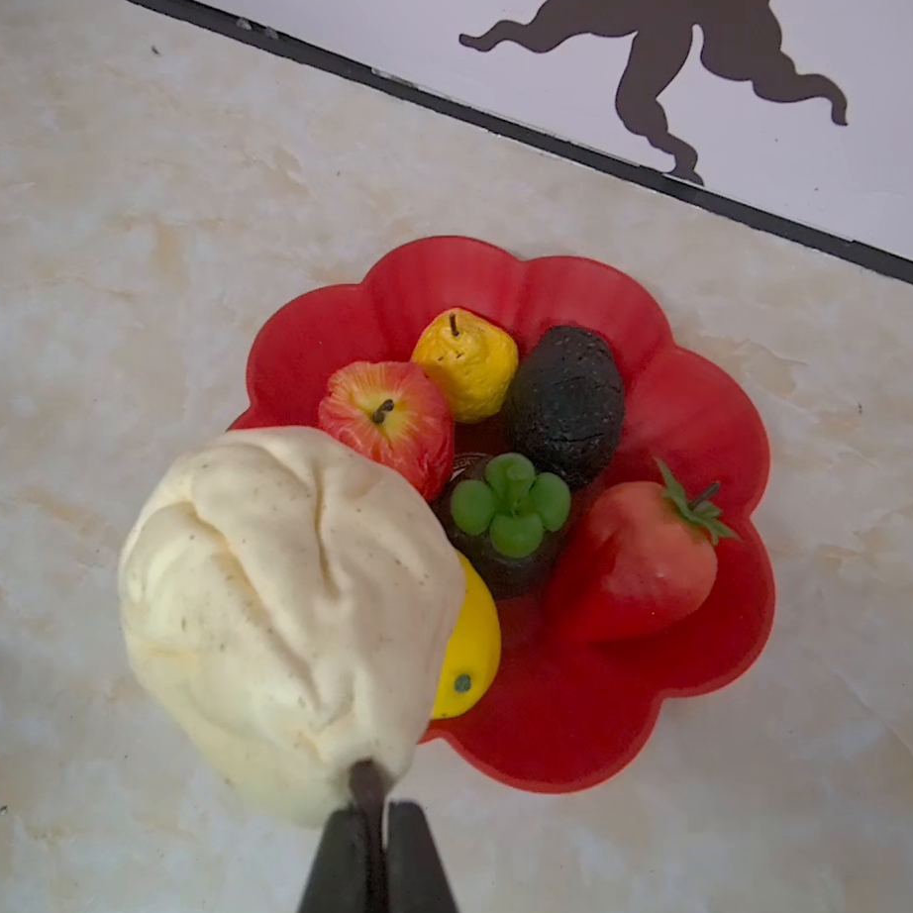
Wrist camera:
In image coordinates, must the green calyx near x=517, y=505 move up or down to reach the lemon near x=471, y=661? Down
The direction from the green calyx to the fruit bowl near x=557, y=728 in the image: down or up? Down
Considering only the vertical axis of the image, is the lemon down or up from the avocado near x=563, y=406? Down
Does the green calyx have a width smaller than 3.7 inches? Yes
